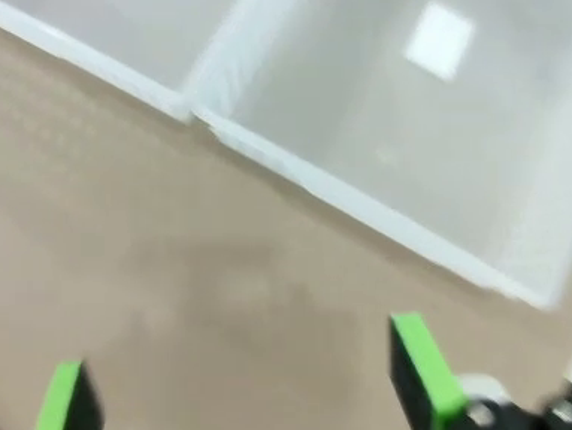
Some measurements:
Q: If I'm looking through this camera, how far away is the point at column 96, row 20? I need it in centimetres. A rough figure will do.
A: 32 centimetres
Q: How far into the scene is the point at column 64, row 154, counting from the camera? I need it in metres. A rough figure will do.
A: 0.31 metres
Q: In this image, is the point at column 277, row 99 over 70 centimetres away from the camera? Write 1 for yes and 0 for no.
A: 0
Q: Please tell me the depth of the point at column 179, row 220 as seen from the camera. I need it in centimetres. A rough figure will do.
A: 32 centimetres
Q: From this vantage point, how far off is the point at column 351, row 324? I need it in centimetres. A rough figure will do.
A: 32 centimetres
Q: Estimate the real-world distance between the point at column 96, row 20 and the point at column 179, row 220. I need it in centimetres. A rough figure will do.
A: 14 centimetres
